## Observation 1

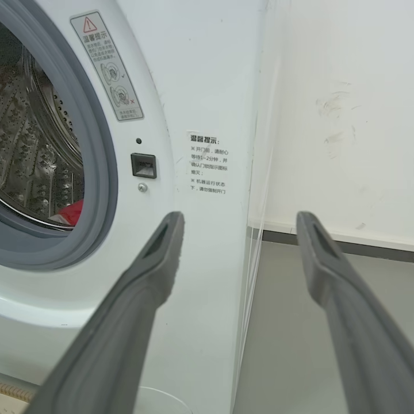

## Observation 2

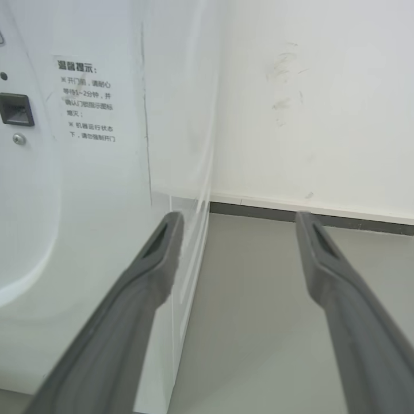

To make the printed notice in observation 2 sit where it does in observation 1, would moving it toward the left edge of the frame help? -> no
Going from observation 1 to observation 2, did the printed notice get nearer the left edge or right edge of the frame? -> left edge
